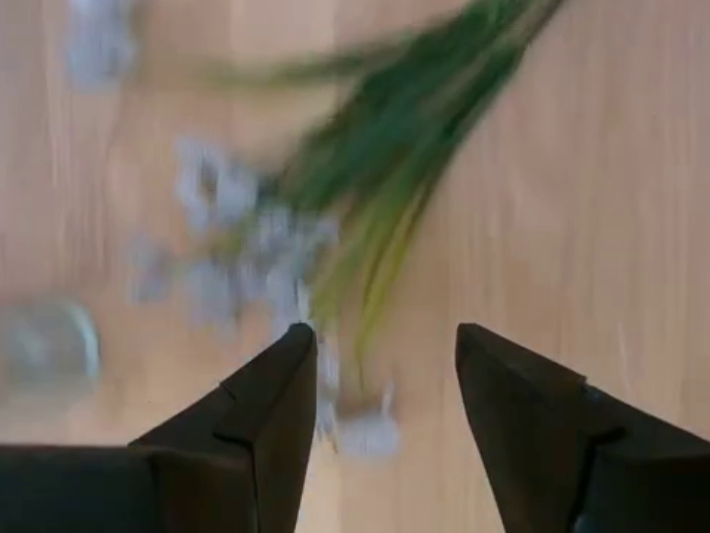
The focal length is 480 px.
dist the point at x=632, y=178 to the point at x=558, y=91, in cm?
4.4cm
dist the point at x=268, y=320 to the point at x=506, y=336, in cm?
10.2cm
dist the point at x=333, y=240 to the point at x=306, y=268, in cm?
1.7cm
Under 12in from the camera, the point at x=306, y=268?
yes
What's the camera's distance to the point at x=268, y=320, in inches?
8.4in
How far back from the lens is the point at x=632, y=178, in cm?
18.5cm
